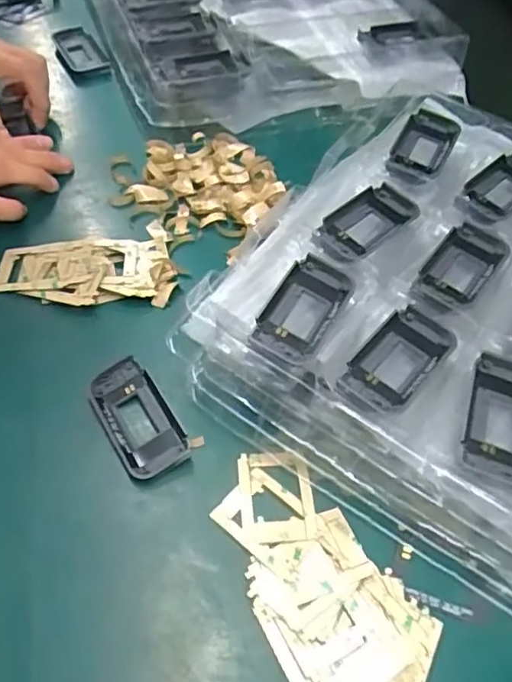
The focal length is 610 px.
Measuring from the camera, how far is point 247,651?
296 mm

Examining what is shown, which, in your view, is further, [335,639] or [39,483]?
[39,483]

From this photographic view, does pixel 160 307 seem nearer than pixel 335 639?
No

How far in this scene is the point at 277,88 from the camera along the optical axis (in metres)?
0.51

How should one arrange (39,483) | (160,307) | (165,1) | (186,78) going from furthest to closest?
1. (165,1)
2. (186,78)
3. (160,307)
4. (39,483)

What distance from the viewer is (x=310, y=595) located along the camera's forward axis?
307 mm

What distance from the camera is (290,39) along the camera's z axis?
21.60 inches

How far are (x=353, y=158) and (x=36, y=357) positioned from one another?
260mm

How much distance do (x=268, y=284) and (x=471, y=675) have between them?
0.746 feet

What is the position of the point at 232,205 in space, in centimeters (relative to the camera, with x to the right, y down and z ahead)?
(-1.8, -10.3, 45.9)

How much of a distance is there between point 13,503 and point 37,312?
0.13 m

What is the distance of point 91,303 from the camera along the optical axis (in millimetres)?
402

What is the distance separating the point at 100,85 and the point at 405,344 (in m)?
0.39

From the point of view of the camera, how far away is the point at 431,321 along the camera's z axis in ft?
1.15

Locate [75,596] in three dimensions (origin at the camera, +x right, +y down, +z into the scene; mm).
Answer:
(-92, 129, 302)

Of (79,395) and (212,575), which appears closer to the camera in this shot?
(212,575)

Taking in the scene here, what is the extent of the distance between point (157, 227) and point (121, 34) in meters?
0.21

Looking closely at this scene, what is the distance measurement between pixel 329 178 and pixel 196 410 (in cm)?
18.3

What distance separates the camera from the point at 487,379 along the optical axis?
33.6 centimetres

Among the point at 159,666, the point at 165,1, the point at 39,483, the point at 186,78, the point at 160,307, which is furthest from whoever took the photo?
the point at 165,1

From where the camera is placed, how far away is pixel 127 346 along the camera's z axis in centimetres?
37.8

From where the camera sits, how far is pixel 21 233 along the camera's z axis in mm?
430

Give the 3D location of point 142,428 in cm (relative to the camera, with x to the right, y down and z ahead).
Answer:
(-6.7, 5.2, 35.6)
